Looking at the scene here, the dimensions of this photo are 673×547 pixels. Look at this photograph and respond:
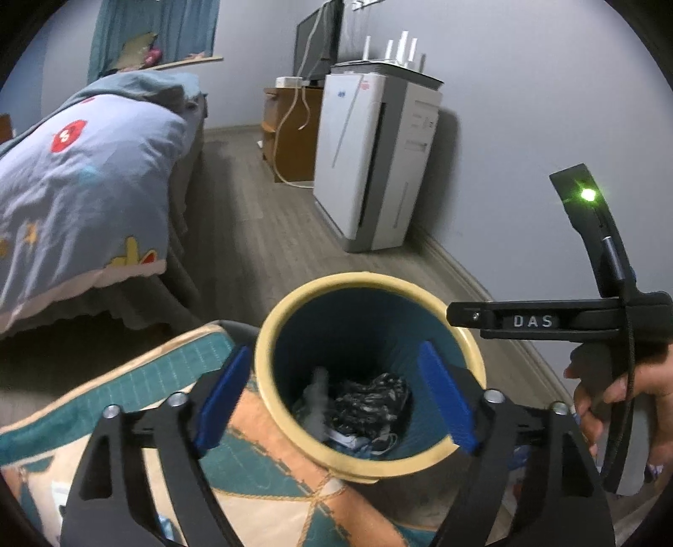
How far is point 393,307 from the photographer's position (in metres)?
0.372

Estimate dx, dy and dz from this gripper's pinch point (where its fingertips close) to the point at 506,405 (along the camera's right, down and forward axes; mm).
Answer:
(57, 8, -65)

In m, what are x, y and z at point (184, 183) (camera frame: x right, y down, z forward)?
(-0.543, -0.336, 0.762)

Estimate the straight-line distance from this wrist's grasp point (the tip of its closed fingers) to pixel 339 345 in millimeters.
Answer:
288

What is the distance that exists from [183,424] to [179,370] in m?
0.230

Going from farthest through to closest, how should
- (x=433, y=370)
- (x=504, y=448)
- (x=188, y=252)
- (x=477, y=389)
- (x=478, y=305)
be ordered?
(x=188, y=252) → (x=478, y=305) → (x=433, y=370) → (x=477, y=389) → (x=504, y=448)

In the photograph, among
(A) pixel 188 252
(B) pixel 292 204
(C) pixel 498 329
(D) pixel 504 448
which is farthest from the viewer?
(B) pixel 292 204

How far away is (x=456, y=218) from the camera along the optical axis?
74.1cm

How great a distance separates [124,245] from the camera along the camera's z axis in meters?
0.244

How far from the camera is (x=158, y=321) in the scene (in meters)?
0.420

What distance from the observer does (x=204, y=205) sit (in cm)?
100.2

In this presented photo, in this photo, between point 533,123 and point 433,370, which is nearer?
point 433,370

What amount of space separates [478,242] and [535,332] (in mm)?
667

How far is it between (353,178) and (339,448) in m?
0.676

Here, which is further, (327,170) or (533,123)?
(327,170)

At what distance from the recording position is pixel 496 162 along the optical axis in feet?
1.806

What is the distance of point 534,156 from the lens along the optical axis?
43.7 centimetres

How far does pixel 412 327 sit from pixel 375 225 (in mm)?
513

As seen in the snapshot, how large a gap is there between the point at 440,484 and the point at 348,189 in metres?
0.805

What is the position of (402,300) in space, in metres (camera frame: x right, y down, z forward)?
(0.094, 0.031, 0.359)

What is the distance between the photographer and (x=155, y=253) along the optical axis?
0.912ft

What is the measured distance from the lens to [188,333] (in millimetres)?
277

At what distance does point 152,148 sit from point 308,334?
33.9 cm

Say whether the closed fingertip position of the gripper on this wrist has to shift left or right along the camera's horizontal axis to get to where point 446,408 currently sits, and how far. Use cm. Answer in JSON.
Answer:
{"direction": "right", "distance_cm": 4.3}

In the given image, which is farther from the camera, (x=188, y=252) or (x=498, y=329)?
(x=188, y=252)

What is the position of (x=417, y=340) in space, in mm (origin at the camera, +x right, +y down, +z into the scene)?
(122, 95, 373)

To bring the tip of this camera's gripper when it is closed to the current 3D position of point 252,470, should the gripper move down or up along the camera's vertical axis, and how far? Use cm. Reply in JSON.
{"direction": "down", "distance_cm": 14.2}
